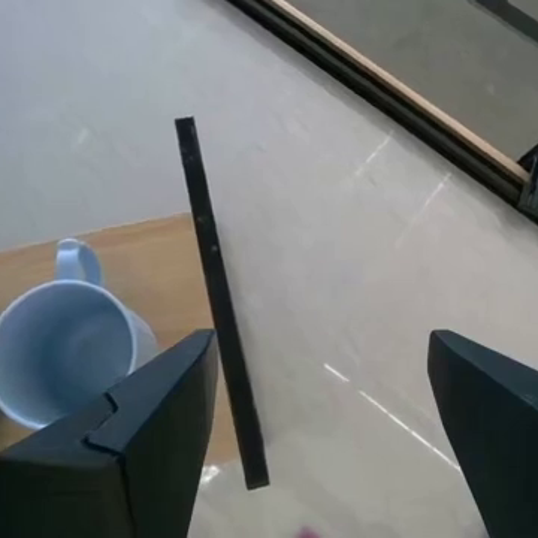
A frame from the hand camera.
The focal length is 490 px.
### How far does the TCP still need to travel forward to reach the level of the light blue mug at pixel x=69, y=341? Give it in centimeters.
About 22.5 cm.

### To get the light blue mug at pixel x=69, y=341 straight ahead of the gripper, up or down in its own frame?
Down.

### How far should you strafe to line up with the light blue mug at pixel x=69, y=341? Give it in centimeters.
17.7 cm left.

